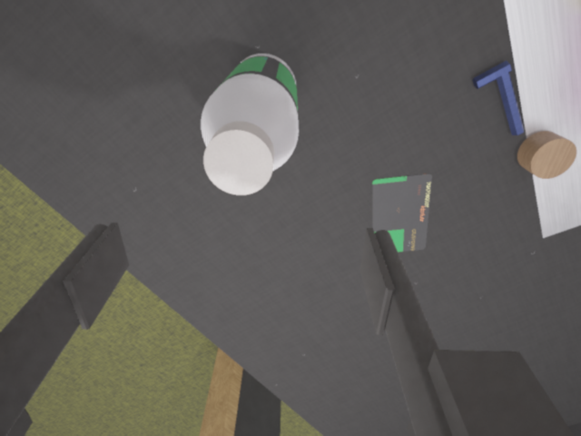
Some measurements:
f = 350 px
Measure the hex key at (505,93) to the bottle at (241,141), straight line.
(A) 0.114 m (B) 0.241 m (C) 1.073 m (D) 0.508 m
B
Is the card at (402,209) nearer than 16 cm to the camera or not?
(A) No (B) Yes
A
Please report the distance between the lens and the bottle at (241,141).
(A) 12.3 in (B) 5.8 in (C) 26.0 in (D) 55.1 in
B
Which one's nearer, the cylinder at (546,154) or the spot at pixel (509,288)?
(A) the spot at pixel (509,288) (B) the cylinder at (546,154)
B
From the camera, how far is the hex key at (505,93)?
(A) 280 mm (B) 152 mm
A
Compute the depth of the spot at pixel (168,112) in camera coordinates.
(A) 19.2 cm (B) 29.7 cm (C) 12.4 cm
B
